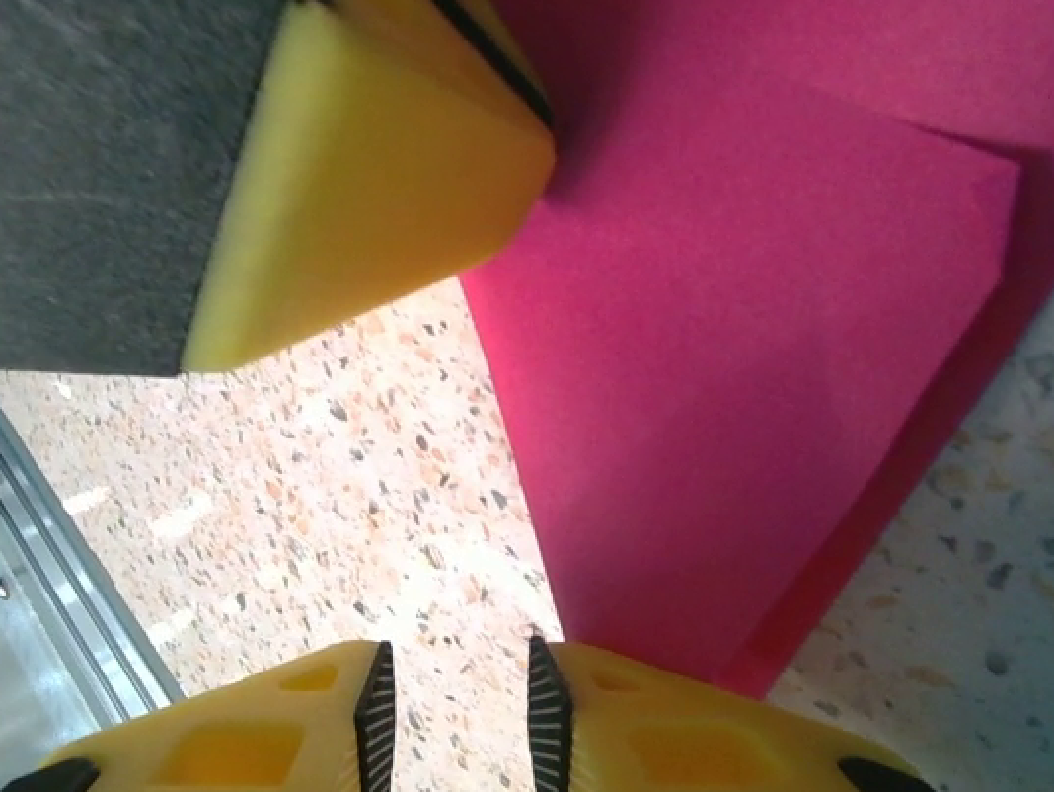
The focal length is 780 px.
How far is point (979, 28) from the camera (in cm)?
6.1
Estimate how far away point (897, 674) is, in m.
0.08
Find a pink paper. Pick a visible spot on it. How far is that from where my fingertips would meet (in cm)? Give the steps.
Where the fingertips would meet: at (462, 678), depth: about 9.3 cm
Pink paper: at (752, 265), depth: about 7.8 cm
Forward = object depth - fingertip depth = 7.8 - 9.3 = -1.5 cm
Right of the fingertips: about 2.9 cm
Down from the fingertips: about -4.7 cm
Distance = sqrt(forward^2 + right^2 + down^2) = sqrt((-1.5)^2 + 2.9^2 + (-4.7)^2) = 5.7 cm
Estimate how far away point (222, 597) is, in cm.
19.1
